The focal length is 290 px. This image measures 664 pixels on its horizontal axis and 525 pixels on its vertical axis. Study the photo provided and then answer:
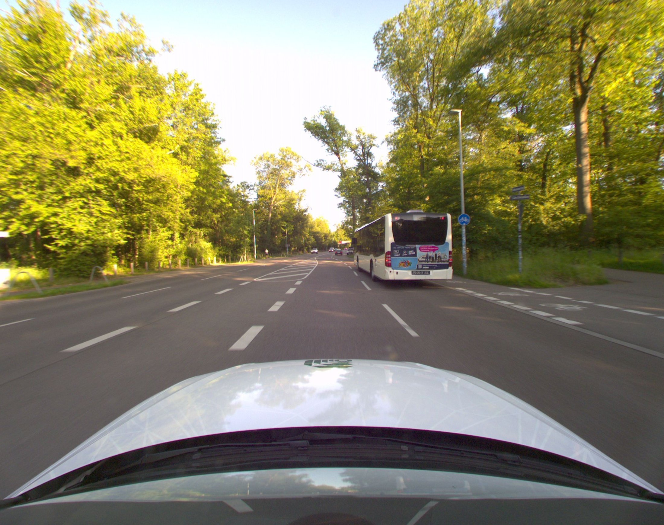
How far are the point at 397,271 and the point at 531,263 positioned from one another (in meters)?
6.99

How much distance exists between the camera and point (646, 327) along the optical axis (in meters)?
5.66

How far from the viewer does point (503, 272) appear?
537 inches

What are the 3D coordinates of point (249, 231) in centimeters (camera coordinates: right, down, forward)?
(-1065, -391, 3714)

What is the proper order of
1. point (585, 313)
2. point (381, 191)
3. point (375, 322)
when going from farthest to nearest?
point (381, 191) > point (585, 313) > point (375, 322)

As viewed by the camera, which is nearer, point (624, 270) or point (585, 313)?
point (585, 313)

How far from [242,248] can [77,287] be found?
1262 inches

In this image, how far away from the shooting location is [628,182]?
20.2 m

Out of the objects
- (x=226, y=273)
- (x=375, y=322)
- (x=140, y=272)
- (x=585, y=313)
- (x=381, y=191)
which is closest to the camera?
(x=375, y=322)

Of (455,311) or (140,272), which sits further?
(140,272)

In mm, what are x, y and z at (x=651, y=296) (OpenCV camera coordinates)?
(9459, 982, 9025)

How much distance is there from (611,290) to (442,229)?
6042 millimetres

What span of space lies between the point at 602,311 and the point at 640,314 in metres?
0.65

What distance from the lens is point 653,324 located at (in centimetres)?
587

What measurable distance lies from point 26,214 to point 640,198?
37.7m

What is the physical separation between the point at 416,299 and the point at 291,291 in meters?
4.67

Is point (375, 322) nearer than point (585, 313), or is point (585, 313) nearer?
point (375, 322)

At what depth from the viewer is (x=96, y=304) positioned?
351 inches

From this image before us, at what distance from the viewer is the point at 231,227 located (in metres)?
42.2

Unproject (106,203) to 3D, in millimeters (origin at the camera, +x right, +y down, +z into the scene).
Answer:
(-12632, -3251, 15898)

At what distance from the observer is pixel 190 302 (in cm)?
907

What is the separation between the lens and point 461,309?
25.0 ft

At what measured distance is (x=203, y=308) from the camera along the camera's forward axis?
8.21 metres
